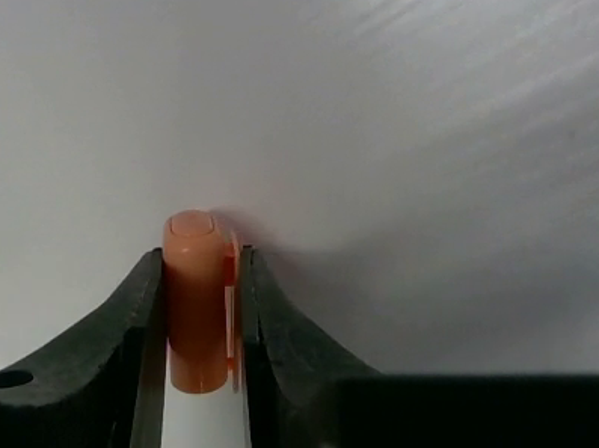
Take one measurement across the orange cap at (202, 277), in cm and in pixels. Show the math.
Physical size: about 4.3 cm
Edge pixels: (202, 211), (202, 392)
Apparent size = 392 - 211 = 181 px
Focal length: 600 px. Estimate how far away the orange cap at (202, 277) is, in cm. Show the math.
Distance = focal length * physical size / apparent size = 600 * 4.3 / 181 = 14.3 cm
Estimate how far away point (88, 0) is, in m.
0.164
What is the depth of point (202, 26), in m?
0.151
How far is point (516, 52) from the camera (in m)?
0.122
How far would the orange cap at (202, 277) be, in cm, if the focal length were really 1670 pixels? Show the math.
Distance = focal length * physical size / apparent size = 1670 * 4.3 / 181 = 39.7 cm
